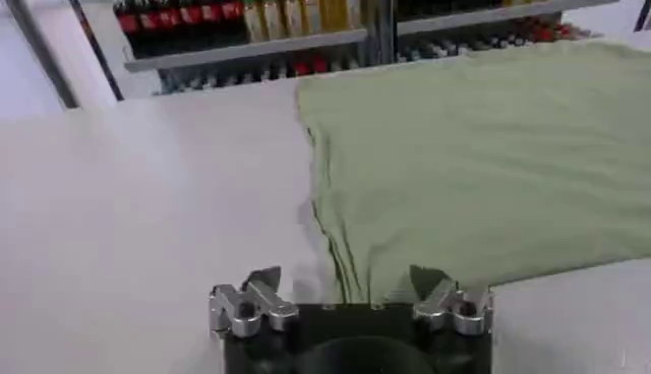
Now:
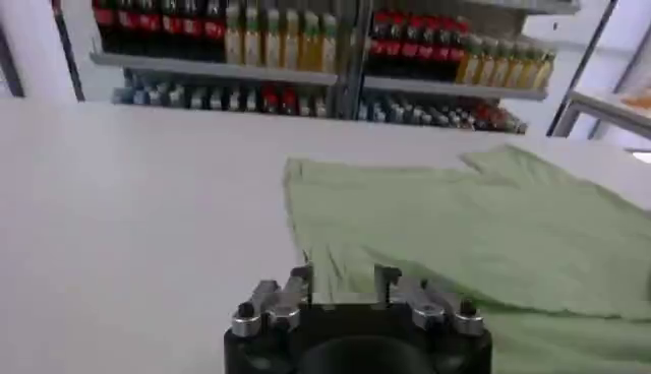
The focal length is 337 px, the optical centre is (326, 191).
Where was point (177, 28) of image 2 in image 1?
[196, 17]
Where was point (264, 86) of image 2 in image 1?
[294, 59]
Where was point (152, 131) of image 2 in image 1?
[180, 117]
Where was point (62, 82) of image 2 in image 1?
[111, 100]
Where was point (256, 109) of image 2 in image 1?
hidden
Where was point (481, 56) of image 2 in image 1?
out of view
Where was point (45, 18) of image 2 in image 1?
[84, 43]
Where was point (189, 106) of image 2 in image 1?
hidden
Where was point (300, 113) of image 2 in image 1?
hidden
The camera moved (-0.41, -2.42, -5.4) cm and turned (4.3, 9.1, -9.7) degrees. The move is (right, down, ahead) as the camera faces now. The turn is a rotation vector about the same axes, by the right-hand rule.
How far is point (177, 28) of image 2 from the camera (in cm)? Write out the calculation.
In image 1: (196, 17)
Lens distortion: small
Without the rotation = (196, 17) rotated by (-4.3, -9.1, 9.7) degrees = (168, 13)
Shift in y = 13 - 28 = -15 px
Pixels from centre = 13 - 191 = -178 px
Depth = (focal length * move down - pixels from centre * move ahead) / shift = (337 * (-2.42) - (-178) * (-5.4)) / (-15) = (-815.54 - 961.2) / (-15) = -1776.74 / (-15) = 118.4 cm
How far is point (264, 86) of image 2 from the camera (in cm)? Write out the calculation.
In image 1: (294, 59)
Lens distortion: small
Without the rotation = (294, 59) rotated by (-4.3, -9.1, 9.7) degrees = (261, 77)
Shift in y = 77 - 86 = -9 px, too small to triangulate
Depth: about 149.2 cm
